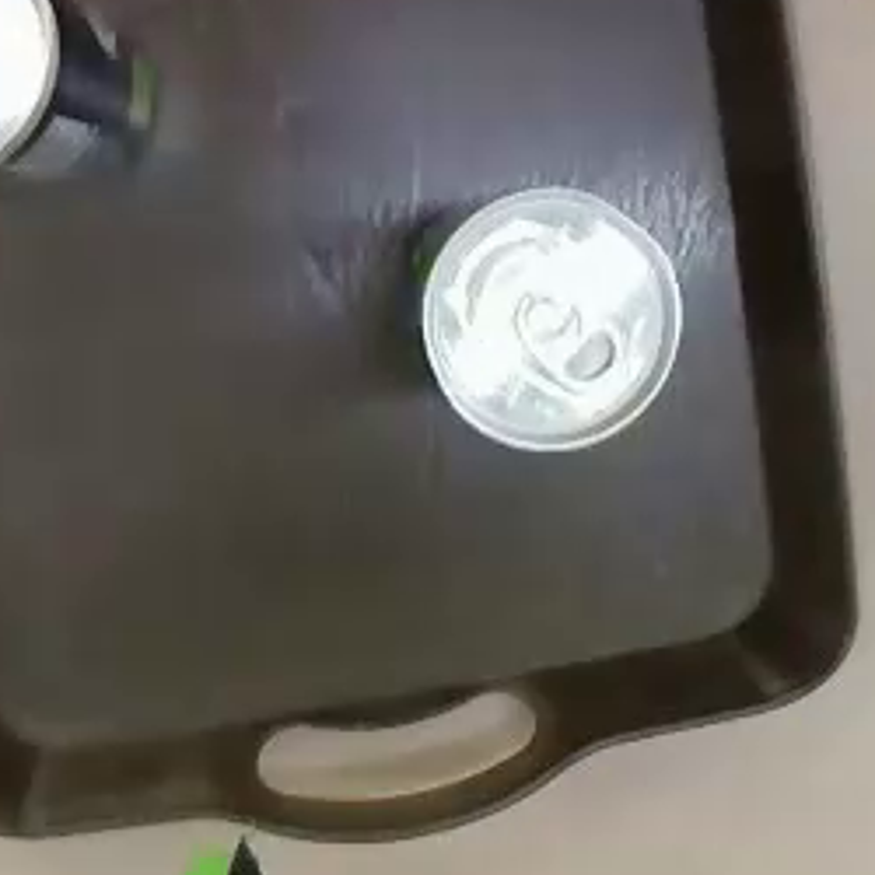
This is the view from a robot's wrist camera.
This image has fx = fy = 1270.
The span of the can located at (551, 295) from edge to edge is 52mm.
The distance from the can located at (551, 295) to the brown tray located at (180, 512) is 165mm.
Comparing the brown tray with the can located at (551, 295), the nearer to the camera is the can.
